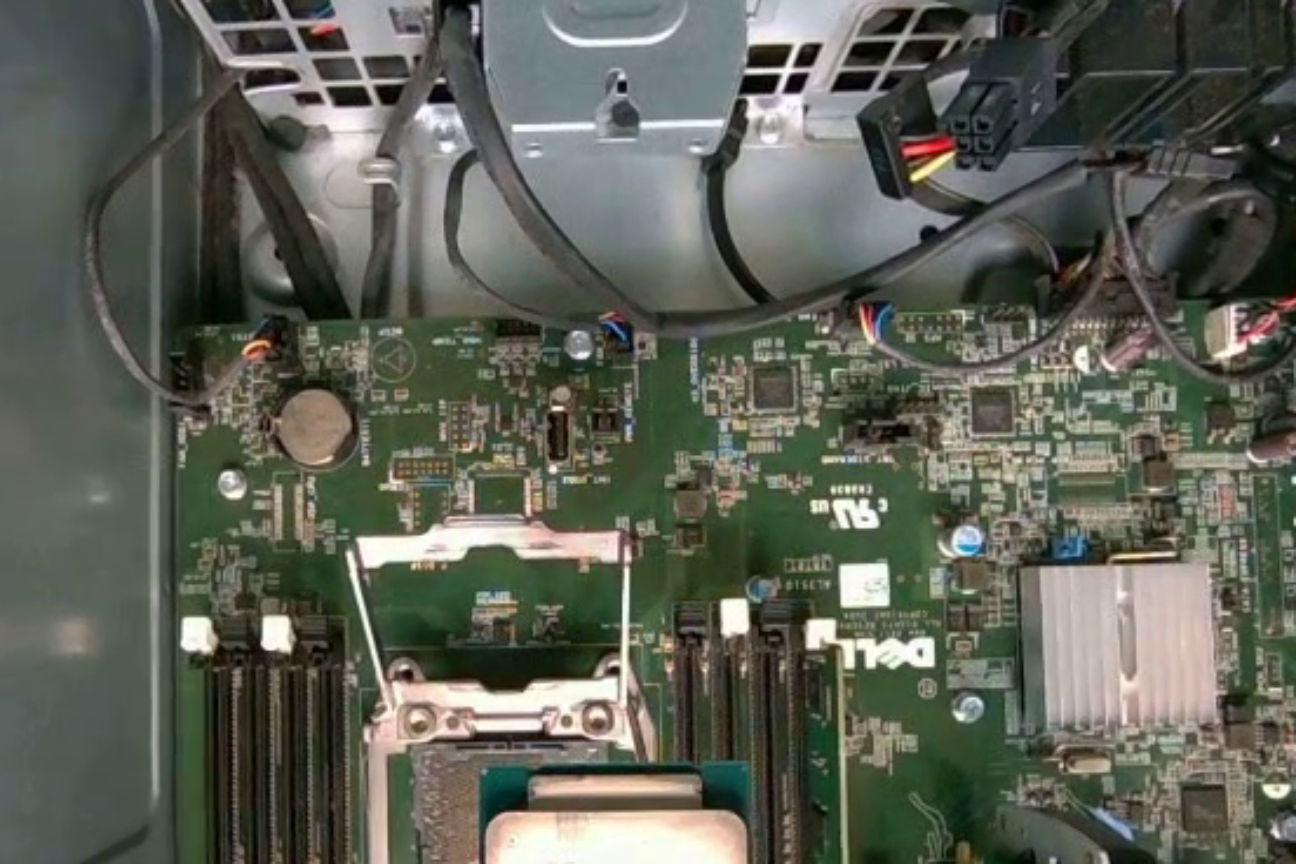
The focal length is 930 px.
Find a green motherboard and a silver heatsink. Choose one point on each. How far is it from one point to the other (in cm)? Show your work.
Green motherboard: pixel (872, 545), depth ≈ 24.6 cm
Silver heatsink: pixel (1116, 639), depth ≈ 23.2 cm
Difference in the image plane ≈ 6.2 cm
Depth difference = 24.6 - 23.2 = 1.4 cm
Distance = sqrt(difference in the image plane^2 + depth difference^2) = sqrt(6.2^2 + 1.4^2) = 6.4 cm
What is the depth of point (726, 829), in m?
0.144
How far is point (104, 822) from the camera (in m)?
0.216
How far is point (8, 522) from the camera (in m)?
0.183
